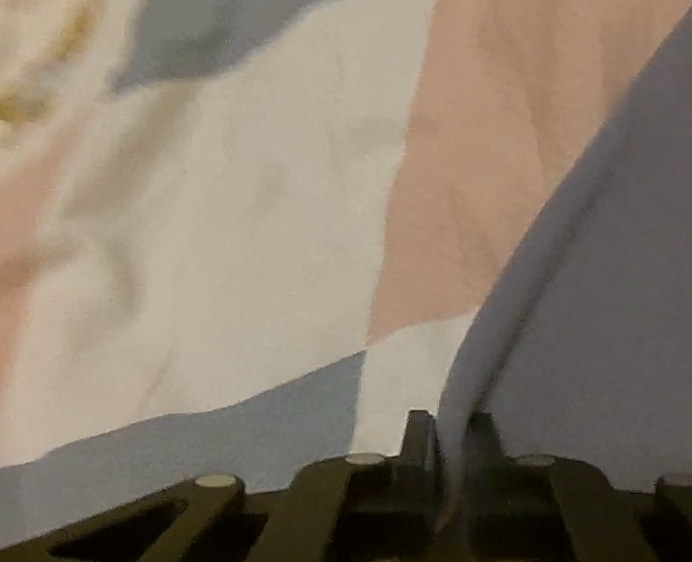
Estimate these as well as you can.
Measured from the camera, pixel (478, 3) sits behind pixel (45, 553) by 85 mm.
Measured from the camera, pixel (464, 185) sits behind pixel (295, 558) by 72 mm.
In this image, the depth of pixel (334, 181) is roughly 158 mm.
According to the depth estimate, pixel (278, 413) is 140 mm from the camera.
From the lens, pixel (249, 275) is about 156 mm away.
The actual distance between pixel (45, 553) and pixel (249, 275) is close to 90 mm.
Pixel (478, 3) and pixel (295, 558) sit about 137 mm from each other.
